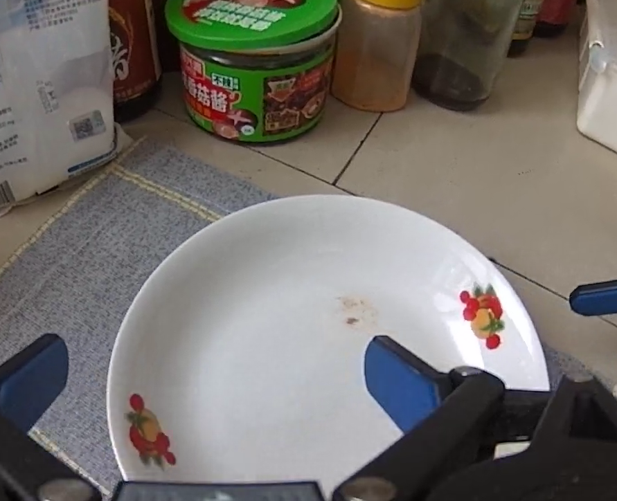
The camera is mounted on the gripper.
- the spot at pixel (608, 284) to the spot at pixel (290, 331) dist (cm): 14.9
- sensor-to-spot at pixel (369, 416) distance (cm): 22.1
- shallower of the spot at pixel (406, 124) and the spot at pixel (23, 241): spot at pixel (23, 241)
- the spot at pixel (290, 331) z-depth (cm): 24.2
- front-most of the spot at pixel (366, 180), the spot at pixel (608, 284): spot at pixel (608, 284)
